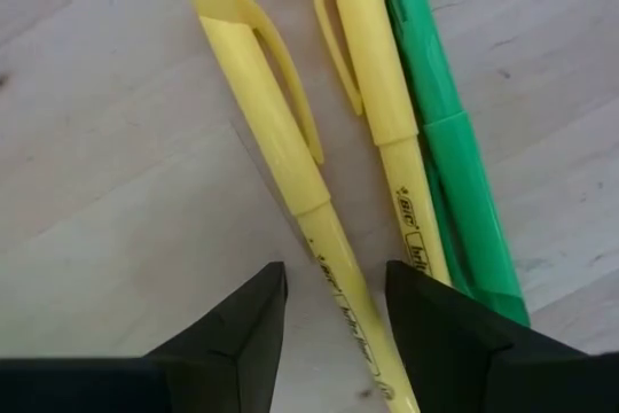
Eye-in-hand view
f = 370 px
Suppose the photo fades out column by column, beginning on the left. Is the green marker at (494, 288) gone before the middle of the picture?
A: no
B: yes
A
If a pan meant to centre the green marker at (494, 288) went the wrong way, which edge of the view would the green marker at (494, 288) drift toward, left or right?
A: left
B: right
B
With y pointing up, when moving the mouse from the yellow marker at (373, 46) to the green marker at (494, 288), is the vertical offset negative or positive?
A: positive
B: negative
B
